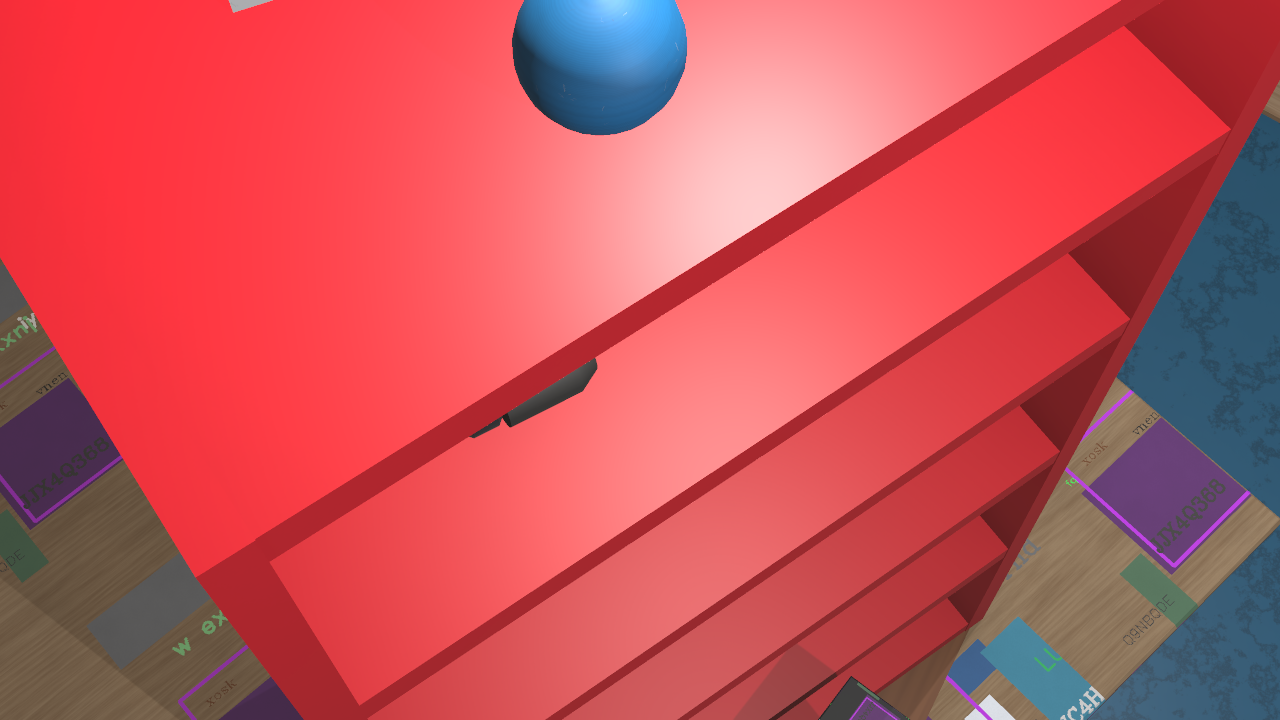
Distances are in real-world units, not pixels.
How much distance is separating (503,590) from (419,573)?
2.5 centimetres

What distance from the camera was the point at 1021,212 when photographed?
1.779 feet

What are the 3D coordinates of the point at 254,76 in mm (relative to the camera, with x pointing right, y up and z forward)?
(-93, 68, 406)

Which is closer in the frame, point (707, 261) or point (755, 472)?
point (707, 261)

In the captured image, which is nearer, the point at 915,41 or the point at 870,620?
the point at 915,41

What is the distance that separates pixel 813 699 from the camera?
1017 mm

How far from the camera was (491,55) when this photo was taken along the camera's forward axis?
408 millimetres

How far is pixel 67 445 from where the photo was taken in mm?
1114

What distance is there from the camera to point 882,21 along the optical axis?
41.1cm

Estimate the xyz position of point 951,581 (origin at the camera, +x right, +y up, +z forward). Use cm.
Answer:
(16.8, -11.9, 90.8)

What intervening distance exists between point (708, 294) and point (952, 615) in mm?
565

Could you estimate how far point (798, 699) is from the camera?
884mm

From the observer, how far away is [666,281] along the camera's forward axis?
1.245 feet

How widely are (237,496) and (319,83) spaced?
0.349 feet

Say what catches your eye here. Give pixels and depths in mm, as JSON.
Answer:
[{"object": "ball", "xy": [599, 60], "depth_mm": 365}]

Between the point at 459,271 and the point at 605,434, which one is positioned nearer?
the point at 459,271

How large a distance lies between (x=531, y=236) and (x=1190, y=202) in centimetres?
30.6

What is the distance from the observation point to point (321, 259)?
383 millimetres
